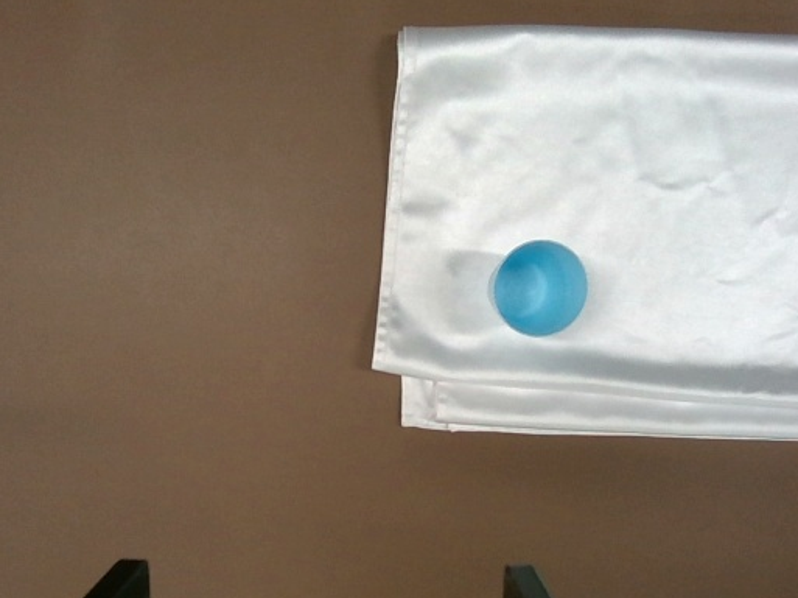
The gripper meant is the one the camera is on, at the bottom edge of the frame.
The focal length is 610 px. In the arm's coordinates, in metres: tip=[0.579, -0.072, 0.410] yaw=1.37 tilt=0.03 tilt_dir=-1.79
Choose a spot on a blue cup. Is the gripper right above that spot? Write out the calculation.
Blue cup: at (539, 284)
Going straight down, the gripper lands at: (370, 392)
Gap right in the picture ≈ 0.139 m
Gap up in the picture ≈ 0.096 m
Picture right, in the arm's axes = (cos(yaw), sin(yaw)) = (cos(1.37), sin(1.37)) = (0.199, 0.980)
Picture up, in the arm's axes = (-sin(yaw), cos(yaw)) = (-0.980, 0.199)
Move = gap right × picture right + gap up × picture up = 0.139 × (0.199, 0.980) + 0.096 × (-0.980, 0.199) = (-0.066, 0.155) m
Goal = tip + move = (0.579, -0.072) + (-0.066, 0.155) = (0.513, 0.083) m
Distance to move = √((-0.066)² + 0.155²) = 0.168 m
Lined up (within 0.02 m)? 0.168 ≥ 0.02, so no
